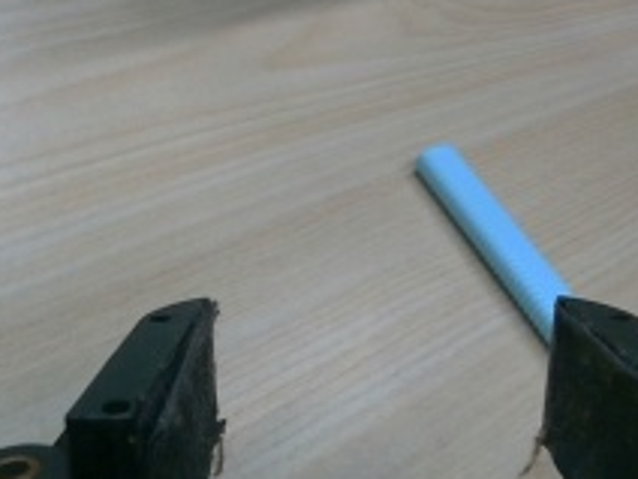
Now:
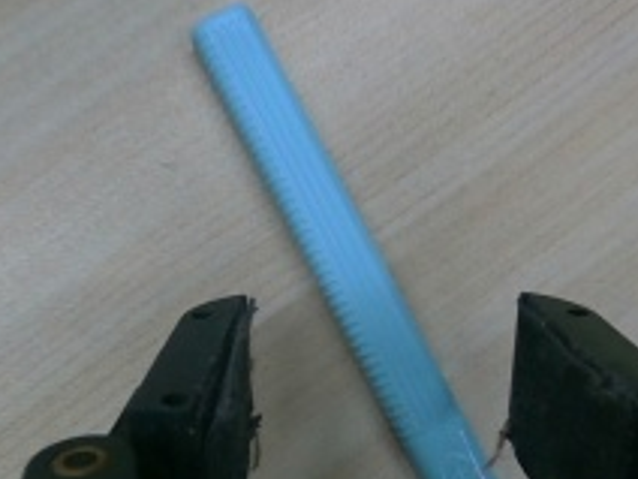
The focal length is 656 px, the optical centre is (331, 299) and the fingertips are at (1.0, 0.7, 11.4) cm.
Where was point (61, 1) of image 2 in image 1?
[326, 137]
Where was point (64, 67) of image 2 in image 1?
[328, 169]
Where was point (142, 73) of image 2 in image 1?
[380, 180]
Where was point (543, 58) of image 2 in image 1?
out of view
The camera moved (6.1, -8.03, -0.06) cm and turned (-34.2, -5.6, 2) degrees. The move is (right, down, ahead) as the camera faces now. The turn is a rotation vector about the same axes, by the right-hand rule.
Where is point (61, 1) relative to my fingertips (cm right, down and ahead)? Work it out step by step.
In image 1: (326, 137)
Lens distortion: small
Corrected for the turn = (326, 137) rotated by (34.2, 5.6, -2) degrees = (388, -435)
Disparity in y = -435 - 1 = -436 px
Pixels from centre = -435 - 299 = -734 px
Depth = (focal length × move down - pixels from centre × move ahead) / disparity = (656 × (-8.03) - (-734) × (-0.06)) / (-436) = (-5267.68 - 44.04) / (-436) = -5311.72 / (-436) = 12.2 cm
Right of the camera = (x - centre x) × depth / focal length = (61 - 331) × 12.2 / 656 = -5.0 cm
Down from the camera = (y - centre y) × depth / focal length = (1 - 299) × 12.2 / 656 = -5.5 cm
Offset = (right, down, depth) - fingertips = (-5.0, -5.5, 12.2) - (1.0, 0.7, 11.4) = (-6.0, -6.2, 0.8) cm
Between the fingers? no
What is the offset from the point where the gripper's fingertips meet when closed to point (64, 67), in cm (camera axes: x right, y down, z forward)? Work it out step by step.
In image 1: (328, 169)
Lens distortion: small
Corrected for the turn = (328, 169) rotated by (34.2, 5.6, -2) degrees = (391, -370)
Disparity in y = -370 - 67 = -437 px
Pixels from centre = -370 - 299 = -669 px
Depth = (focal length × move down - pixels from centre × move ahead) / disparity = (656 × (-8.03) - (-669) × (-0.06)) / (-437) = (-5267.68 - 40.14) / (-437) = -5307.82 / (-437) = 12.1 cm
Right of the camera = (x - centre x) × depth / focal length = (64 - 331) × 12.1 / 656 = -4.9 cm
Down from the camera = (y - centre y) × depth / focal length = (67 - 299) × 12.1 / 656 = -4.3 cm
Offset = (right, down, depth) - fingertips = (-4.9, -4.3, 12.1) - (1.0, 0.7, 11.4) = (-5.9, -5.0, 0.7) cm
Between the fingers? no
